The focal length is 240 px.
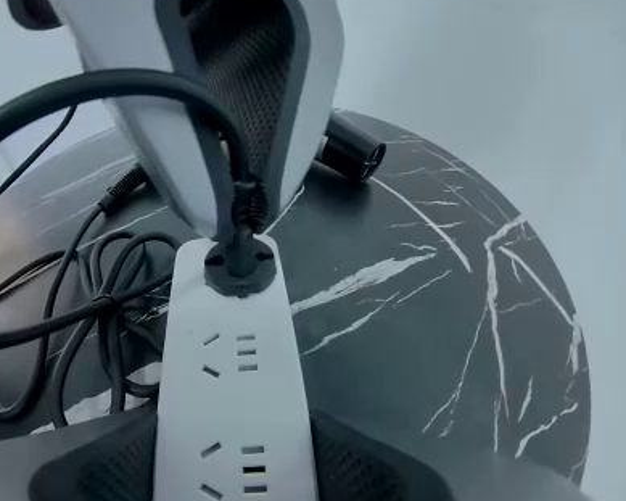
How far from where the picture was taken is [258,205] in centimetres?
8.5

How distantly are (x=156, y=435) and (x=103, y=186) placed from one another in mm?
277

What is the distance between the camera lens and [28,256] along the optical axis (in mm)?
124

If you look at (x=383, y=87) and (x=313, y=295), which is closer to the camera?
(x=313, y=295)

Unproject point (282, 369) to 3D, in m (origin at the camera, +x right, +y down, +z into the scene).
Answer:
(-0.010, 0.046, 0.086)

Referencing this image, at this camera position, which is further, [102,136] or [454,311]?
[102,136]

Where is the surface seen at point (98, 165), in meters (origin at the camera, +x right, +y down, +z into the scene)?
(-0.280, -0.132, 0.245)

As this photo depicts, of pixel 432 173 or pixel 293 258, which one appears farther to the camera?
pixel 432 173

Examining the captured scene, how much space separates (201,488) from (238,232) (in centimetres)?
9.1

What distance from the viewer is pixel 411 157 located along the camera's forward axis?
1.113ft

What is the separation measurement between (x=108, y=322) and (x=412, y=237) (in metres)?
0.222

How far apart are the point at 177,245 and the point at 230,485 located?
0.141 meters

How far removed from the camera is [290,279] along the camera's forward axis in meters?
0.150

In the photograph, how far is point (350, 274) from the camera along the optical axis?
16.1 centimetres

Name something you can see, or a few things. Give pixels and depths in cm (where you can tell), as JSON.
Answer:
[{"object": "cord", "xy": [2, 132]}, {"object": "white power strip", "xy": [232, 390], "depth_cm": 7.6}]

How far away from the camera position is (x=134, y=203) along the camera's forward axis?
0.189 metres

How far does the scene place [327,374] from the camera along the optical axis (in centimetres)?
11.1

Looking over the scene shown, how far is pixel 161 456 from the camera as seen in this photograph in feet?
0.173
